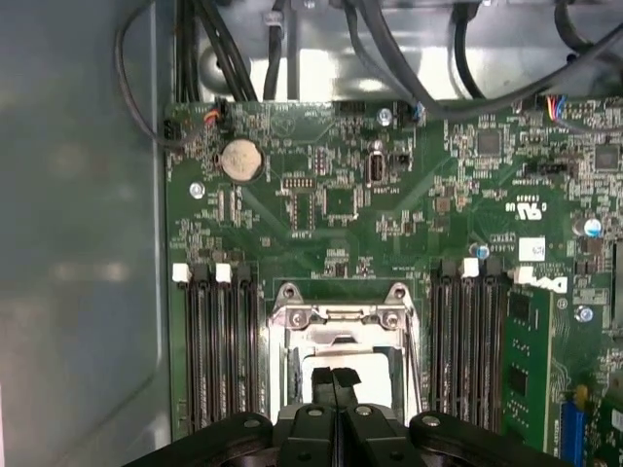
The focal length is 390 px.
The green motherboard located at (321, 195) lies at roughly 8 inches from the camera.
The range from the camera to point (572, 33) is 7 inches.
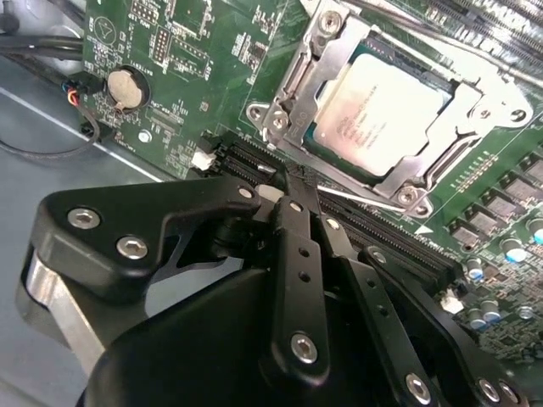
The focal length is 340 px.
The thin bright lever rod located at (361, 201) lies at roughly 7 inches from the camera.
The range from the camera to the cpu cover located at (335, 59) is 5 inches.
